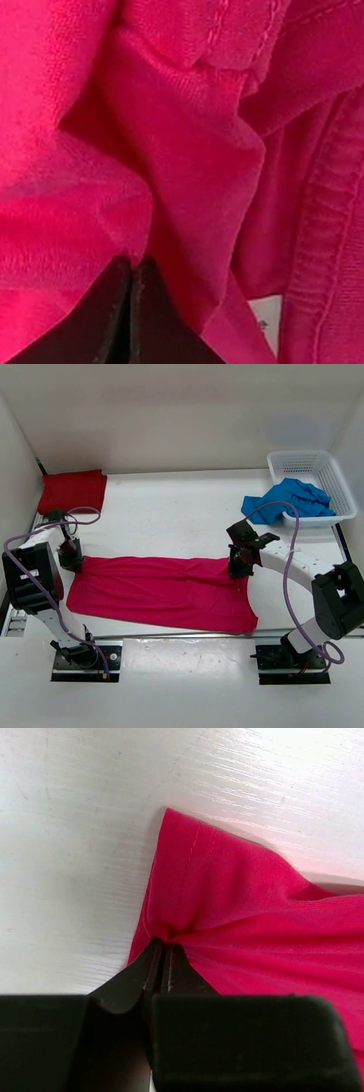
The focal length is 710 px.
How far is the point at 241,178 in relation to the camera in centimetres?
13.9

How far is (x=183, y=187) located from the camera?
13.7 centimetres

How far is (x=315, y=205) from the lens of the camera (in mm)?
159

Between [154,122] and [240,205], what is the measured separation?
0.025 meters

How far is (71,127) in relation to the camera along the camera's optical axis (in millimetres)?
130

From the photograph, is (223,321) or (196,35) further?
(223,321)

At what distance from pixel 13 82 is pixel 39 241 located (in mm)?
37

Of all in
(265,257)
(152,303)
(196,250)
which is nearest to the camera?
(152,303)

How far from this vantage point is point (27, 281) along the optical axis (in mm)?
151

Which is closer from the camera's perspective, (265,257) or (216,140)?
(216,140)

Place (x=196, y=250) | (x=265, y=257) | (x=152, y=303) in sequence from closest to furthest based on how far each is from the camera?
(x=152, y=303), (x=196, y=250), (x=265, y=257)

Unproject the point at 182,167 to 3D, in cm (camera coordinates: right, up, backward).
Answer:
(0.0, 0.3, -13.6)

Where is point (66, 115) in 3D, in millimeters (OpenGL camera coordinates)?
(-21, 12, -127)

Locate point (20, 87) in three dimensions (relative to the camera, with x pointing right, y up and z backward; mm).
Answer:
(-29, 17, -125)

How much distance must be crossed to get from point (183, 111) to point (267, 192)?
3.6 cm

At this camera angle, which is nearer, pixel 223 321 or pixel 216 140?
pixel 216 140

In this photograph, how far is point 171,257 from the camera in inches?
5.72

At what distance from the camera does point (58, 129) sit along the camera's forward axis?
0.126 metres

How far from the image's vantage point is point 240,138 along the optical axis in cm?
13.3

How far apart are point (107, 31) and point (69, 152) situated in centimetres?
2.3

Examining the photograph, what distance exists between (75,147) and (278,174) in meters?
0.049

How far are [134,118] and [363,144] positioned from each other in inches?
1.97

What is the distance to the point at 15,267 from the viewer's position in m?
0.149
